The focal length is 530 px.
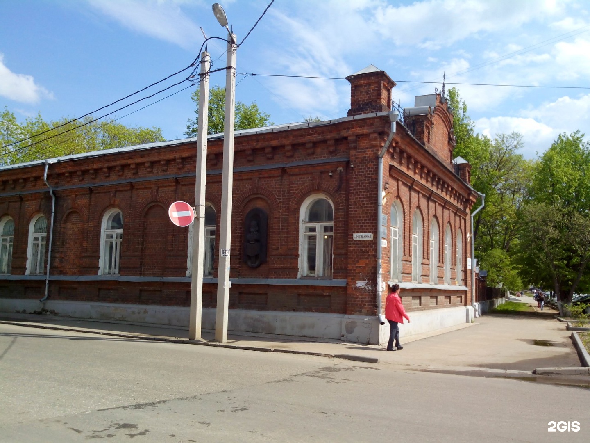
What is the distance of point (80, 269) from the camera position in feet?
62.8

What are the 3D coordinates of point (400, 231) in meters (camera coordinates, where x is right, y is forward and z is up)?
(3.25, 16.22, -0.31)

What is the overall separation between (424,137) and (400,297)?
6.01 m

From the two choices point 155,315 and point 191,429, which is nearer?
point 191,429

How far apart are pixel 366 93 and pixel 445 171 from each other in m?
6.54

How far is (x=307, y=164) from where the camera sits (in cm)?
1499

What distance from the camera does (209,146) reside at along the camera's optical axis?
54.5ft

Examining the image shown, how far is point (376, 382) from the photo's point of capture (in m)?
8.66

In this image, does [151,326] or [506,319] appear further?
[506,319]

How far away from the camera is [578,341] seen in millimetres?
14188

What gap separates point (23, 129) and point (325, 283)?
125 ft

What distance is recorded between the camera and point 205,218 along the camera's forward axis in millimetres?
16625

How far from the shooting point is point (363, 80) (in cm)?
1462

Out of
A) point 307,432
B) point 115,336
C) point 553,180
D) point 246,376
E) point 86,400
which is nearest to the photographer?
point 307,432

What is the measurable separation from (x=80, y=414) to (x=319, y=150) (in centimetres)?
1036

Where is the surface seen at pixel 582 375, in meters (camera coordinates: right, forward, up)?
(5.26, 9.69, -2.81)

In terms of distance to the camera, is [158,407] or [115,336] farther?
[115,336]

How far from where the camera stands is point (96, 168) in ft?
62.8

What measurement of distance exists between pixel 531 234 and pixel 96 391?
2881 centimetres

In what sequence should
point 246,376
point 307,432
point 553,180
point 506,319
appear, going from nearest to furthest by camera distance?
point 307,432 → point 246,376 → point 506,319 → point 553,180

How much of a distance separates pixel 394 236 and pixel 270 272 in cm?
396

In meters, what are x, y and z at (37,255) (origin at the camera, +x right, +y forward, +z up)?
(-10.24, 20.97, -1.34)

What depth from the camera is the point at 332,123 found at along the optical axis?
14.5 meters
